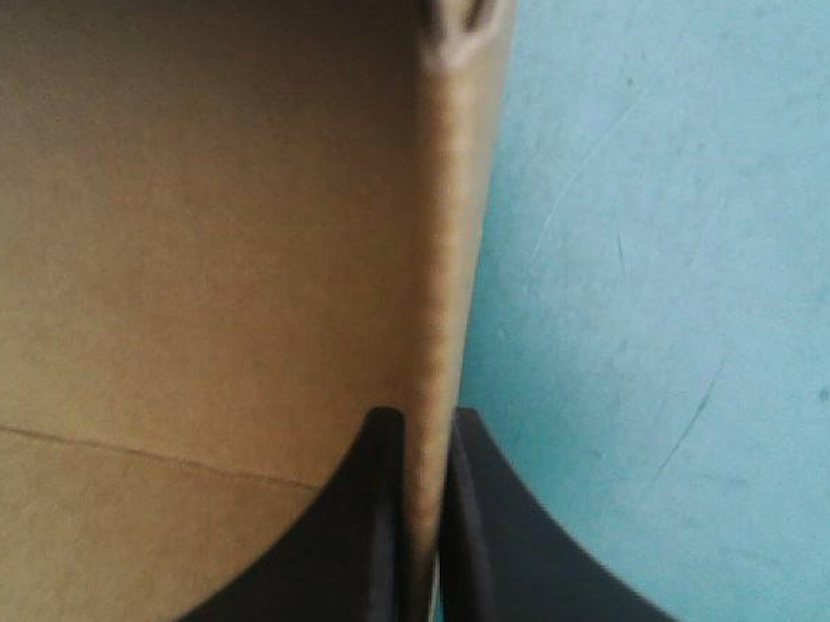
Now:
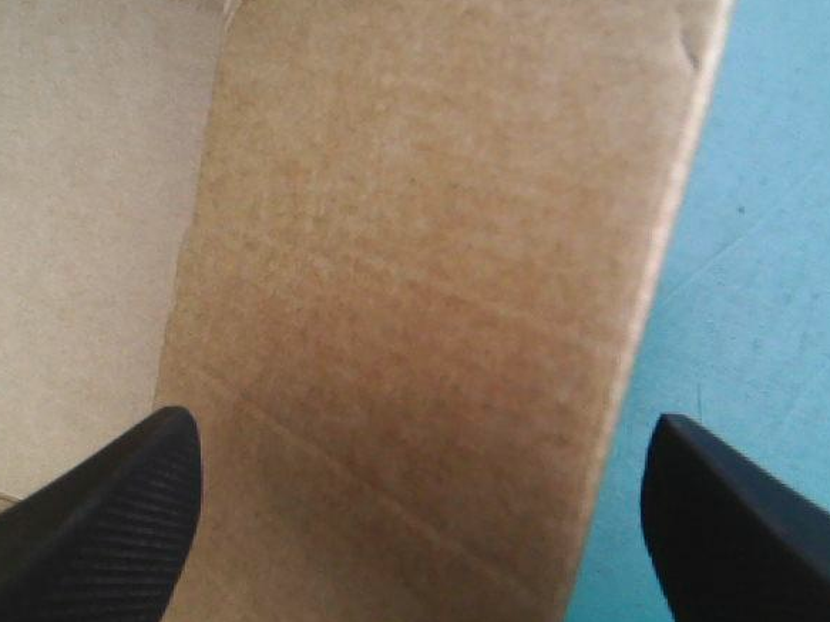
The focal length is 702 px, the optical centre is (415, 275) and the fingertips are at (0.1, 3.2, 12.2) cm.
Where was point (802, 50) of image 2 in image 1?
out of view
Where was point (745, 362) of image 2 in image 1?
[653, 209]
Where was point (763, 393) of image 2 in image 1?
[673, 235]
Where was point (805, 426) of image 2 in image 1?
[712, 259]
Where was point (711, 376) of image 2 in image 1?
[627, 226]
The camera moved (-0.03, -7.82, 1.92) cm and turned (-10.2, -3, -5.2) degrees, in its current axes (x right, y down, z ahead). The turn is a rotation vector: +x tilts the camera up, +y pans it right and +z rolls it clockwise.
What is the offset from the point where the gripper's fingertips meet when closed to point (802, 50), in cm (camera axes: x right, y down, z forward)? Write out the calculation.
In image 1: out of view, so can't triangulate
Depth ~ 19.0 cm
Right of the camera ~ 10.3 cm
Down from the camera ~ -6.0 cm
From the fingertips = (right, down, depth) - fingertips = (10.3, -6.0, 19.0) - (0.1, 3.2, 12.2) = (10.2, -9.2, 6.8) cm
If I closed now, would that point be between the fingertips? no
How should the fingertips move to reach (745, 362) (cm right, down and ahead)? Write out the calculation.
In image 1: (653, 209)
Lens distortion: small
Corrected for the turn = (653, 209) rotated by (10.2, 3, 5.2) degrees = (714, 102)
Disparity in y = 102 - 362 = -260 px
Pixels from centre = 102 - 275 = -173 px
Depth = (focal length * move down - pixels from centre * move ahead) / disparity = (702 * (-7.82) - (-173) * 1.92) / (-260) = (-5489.64 - (-332.16)) / (-260) = -5157.48 / (-260) = 19.8 cm
Right of the camera = (x - centre x) * depth / focal length = (745 - 415) * 19.8 / 702 = 9.3 cm
Down from the camera = (y - centre y) * depth / focal length = (362 - 275) * 19.8 / 702 = 2.5 cm
From the fingertips = (right, down, depth) - fingertips = (9.3, 2.5, 19.8) - (0.1, 3.2, 12.2) = (9.2, -0.7, 7.6) cm
If I closed now, would that point be between the fingertips? no
